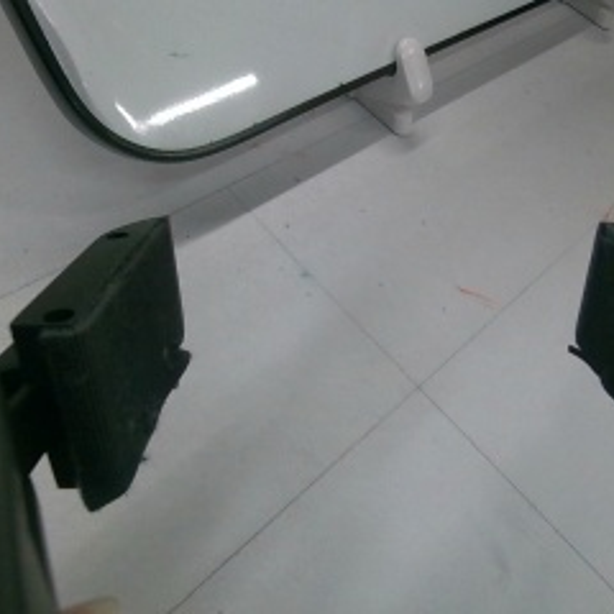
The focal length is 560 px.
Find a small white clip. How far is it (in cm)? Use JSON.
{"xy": [390, 95], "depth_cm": 20.8}
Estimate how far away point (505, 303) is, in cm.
18.8
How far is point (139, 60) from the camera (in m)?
0.141
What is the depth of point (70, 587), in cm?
11.8
